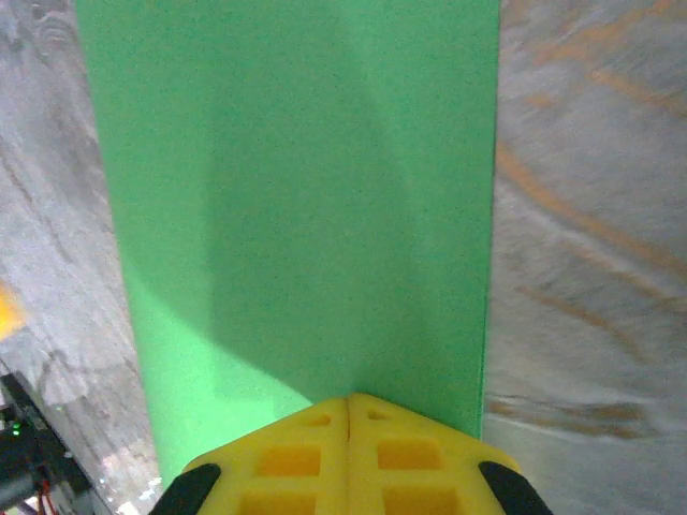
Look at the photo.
the surface at (222, 388) or the surface at (453, 233) in front = surface at (453, 233)
the surface at (235, 379) depth value (metres) = 0.121
d(the surface at (235, 379), the surface at (531, 357)) (metres) = 0.085
3D distance between the surface at (345, 399) and the surface at (264, 279) (metres) = 0.035
further back: the surface at (531, 357) or the surface at (264, 279) = surface at (264, 279)
measured depth of the surface at (311, 232) (metres) = 0.089
